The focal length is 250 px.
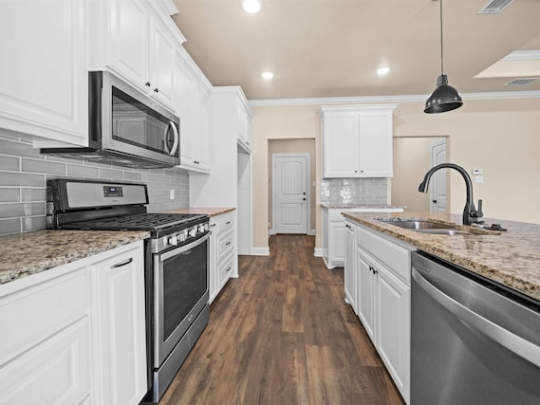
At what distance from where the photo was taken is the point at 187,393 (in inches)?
53.9

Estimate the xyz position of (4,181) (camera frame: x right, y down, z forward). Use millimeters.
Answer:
(-1224, -96, 1203)

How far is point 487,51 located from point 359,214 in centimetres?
268

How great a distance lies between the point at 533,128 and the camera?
399cm

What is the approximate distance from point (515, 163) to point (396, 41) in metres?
3.32

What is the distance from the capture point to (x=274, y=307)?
2324 mm

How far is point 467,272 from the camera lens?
0.74 m

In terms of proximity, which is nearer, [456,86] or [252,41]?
[252,41]

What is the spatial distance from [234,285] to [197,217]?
142 cm

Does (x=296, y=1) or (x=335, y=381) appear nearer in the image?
(x=335, y=381)

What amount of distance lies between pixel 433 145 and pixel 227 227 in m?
5.28

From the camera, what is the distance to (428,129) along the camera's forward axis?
415 cm

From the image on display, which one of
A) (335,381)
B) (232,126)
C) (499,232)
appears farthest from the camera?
(232,126)

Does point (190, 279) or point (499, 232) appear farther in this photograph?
point (190, 279)

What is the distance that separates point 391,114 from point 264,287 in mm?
3228

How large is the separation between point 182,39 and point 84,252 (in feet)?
6.55

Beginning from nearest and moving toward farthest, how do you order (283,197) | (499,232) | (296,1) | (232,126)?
(499,232)
(296,1)
(232,126)
(283,197)

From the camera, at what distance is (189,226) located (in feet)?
5.44

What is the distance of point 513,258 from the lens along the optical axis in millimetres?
664

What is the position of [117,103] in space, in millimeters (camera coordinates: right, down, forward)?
(-837, -542, 1407)

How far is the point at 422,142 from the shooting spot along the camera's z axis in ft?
19.3

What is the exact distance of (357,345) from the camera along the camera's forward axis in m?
1.72

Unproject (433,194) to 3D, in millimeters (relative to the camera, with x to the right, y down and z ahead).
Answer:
(3683, -169, 5460)
